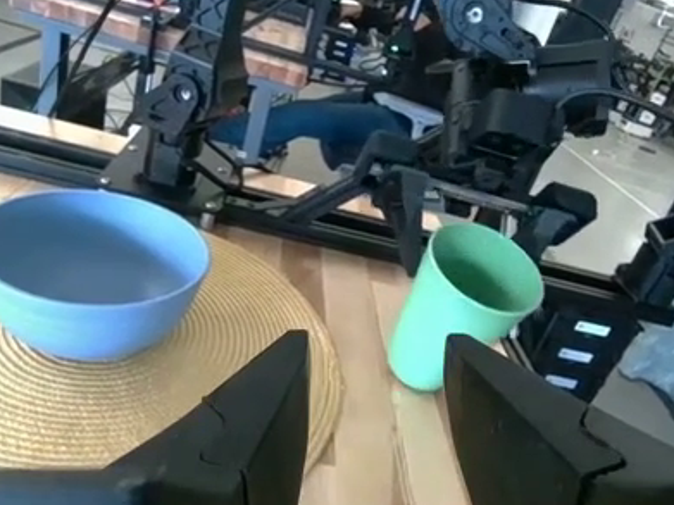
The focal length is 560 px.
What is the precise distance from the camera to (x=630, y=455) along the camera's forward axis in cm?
6.2

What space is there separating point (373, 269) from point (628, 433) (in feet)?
1.805

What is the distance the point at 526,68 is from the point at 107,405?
405 millimetres

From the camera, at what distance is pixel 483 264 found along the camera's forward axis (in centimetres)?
41.8

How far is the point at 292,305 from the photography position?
0.503m

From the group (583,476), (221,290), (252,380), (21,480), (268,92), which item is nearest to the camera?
(21,480)

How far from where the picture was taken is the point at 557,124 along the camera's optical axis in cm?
40.2

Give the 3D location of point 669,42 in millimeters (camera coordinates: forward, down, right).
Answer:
(3763, -1416, 2241)

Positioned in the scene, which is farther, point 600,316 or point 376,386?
point 600,316

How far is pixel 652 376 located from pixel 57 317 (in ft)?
7.547

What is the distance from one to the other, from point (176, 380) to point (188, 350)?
0.111ft

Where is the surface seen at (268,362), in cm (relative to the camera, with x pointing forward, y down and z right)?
(8.9, 1.8, -1.1)

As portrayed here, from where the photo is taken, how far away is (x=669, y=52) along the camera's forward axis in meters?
3.771

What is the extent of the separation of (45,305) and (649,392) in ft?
7.533

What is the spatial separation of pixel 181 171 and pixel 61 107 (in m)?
1.265

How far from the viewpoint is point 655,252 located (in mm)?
640

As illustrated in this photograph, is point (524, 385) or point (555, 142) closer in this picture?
point (524, 385)

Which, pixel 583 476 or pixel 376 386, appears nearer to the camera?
pixel 583 476

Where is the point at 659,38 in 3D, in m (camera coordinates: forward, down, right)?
(3.793, -1.450, 2.187)

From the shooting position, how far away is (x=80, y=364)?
14.65 inches

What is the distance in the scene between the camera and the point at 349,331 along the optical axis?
49.9 centimetres

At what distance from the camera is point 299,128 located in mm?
1911

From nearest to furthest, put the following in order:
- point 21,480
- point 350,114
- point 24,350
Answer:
1. point 21,480
2. point 24,350
3. point 350,114
